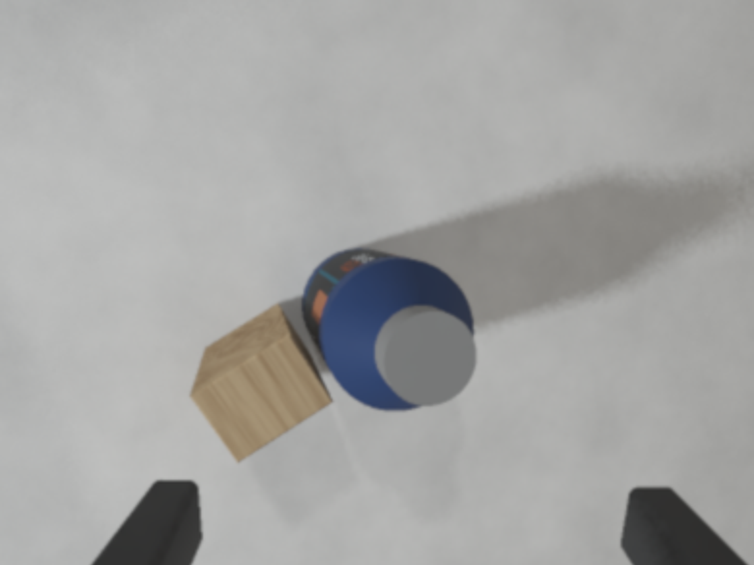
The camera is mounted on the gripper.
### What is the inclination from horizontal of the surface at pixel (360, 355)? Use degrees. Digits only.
56

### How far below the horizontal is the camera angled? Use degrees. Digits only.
76

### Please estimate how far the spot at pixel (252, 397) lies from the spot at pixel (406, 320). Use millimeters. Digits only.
68

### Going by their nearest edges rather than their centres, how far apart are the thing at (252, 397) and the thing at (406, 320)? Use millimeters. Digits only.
5

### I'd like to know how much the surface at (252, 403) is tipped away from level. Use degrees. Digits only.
0

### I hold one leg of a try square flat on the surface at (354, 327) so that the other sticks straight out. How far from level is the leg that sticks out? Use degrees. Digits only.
33

